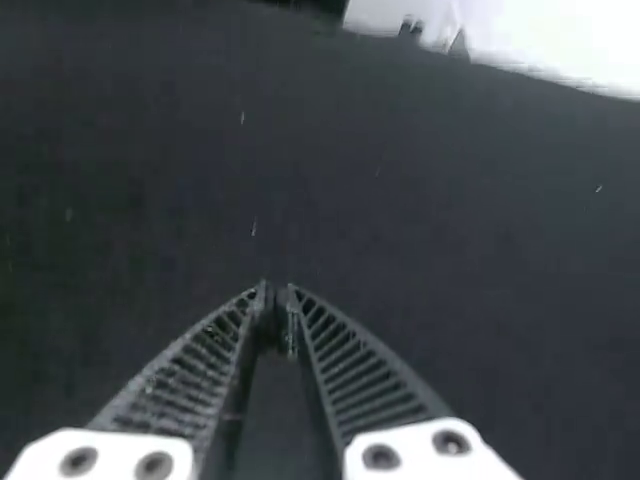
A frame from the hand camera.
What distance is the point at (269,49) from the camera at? Roughly 35.9 centimeters.
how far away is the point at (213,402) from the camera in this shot 9.1 centimeters or so.
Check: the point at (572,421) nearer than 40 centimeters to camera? yes
